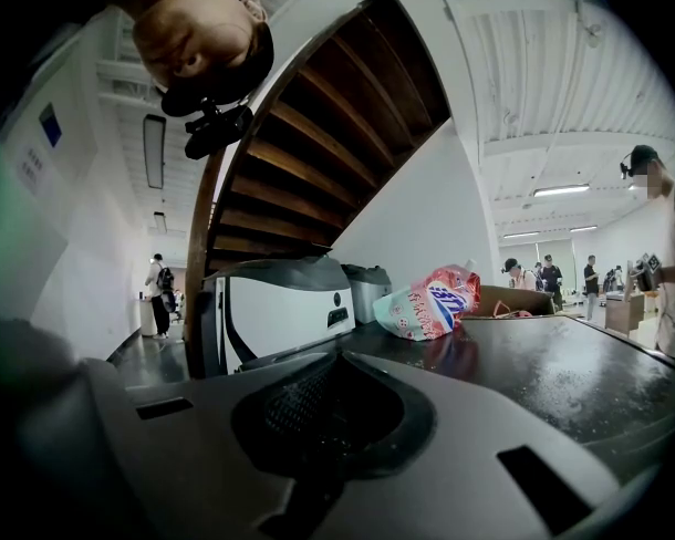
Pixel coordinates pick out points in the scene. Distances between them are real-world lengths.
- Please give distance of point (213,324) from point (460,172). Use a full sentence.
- Measured in 3D, the distance from point (213,324) to point (460,172) is 2.11 meters.
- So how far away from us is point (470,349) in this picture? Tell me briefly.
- From the lens, point (470,349) is about 0.23 meters away.
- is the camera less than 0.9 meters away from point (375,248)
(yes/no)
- no
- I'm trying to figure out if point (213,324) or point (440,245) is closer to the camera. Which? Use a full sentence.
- Looking at point (213,324) and point (440,245), the camera sits closer to point (213,324).
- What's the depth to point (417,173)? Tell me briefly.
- The range from the camera to point (417,173) is 1.43 meters.
